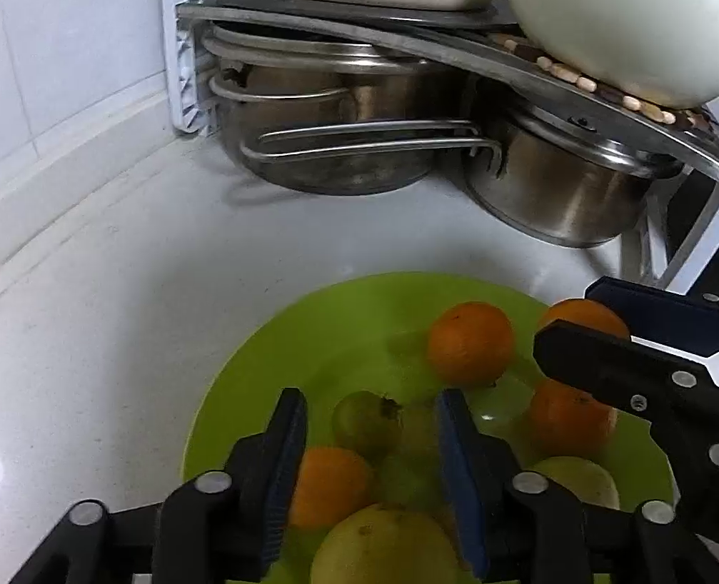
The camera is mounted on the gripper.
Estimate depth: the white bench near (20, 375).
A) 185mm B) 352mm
A
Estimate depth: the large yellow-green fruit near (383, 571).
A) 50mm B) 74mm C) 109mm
C
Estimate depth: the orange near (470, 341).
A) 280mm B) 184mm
B
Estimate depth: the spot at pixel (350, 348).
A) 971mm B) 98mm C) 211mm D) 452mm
C
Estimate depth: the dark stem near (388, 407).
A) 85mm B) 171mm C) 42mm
B
